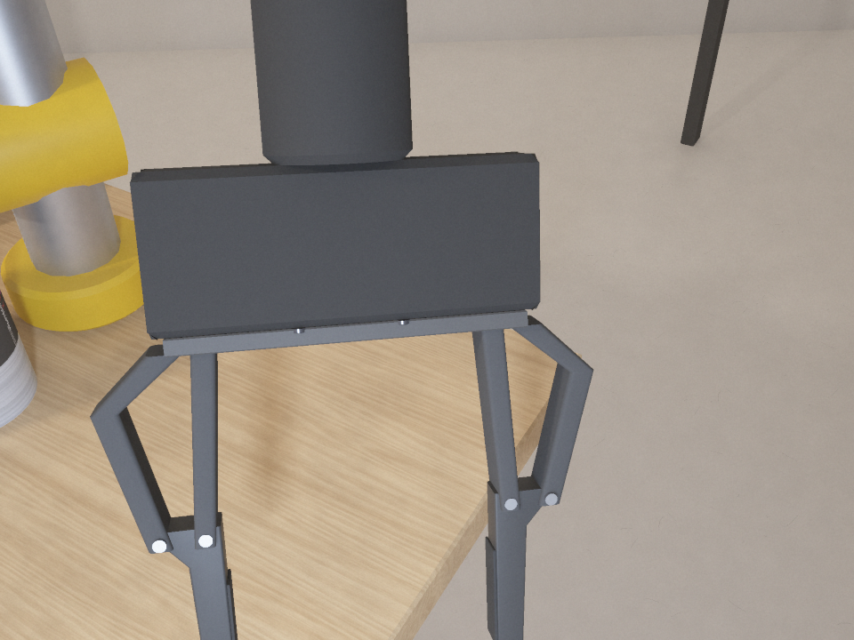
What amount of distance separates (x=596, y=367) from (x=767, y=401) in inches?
13.09

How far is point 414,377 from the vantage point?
0.564 metres

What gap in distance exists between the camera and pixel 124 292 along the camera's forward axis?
1.964 ft

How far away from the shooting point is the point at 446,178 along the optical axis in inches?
10.79

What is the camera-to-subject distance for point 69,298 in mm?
580

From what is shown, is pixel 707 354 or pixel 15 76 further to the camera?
pixel 707 354

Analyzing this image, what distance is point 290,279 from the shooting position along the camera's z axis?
27.2 cm

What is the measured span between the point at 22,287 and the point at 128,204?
162 millimetres

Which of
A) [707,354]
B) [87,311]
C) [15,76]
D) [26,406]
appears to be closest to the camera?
[15,76]

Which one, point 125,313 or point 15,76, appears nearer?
point 15,76

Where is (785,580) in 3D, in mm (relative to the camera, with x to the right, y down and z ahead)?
(572, 415, 1378)

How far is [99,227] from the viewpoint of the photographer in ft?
1.928

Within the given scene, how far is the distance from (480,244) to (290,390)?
0.302 m

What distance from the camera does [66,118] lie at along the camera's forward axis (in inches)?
20.83

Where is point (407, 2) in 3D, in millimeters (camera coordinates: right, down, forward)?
(-65, -1083, 2940)

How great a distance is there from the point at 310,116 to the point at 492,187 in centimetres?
6.3

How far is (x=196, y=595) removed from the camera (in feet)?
0.970

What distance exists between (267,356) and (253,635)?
0.205 m

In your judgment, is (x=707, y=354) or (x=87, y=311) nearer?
(x=87, y=311)

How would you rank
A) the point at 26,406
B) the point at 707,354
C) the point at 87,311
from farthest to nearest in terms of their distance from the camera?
the point at 707,354 → the point at 87,311 → the point at 26,406

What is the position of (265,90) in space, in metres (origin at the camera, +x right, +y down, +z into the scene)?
(-0.049, -0.069, 0.260)

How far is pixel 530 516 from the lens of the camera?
313 mm

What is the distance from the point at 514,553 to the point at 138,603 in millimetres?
226
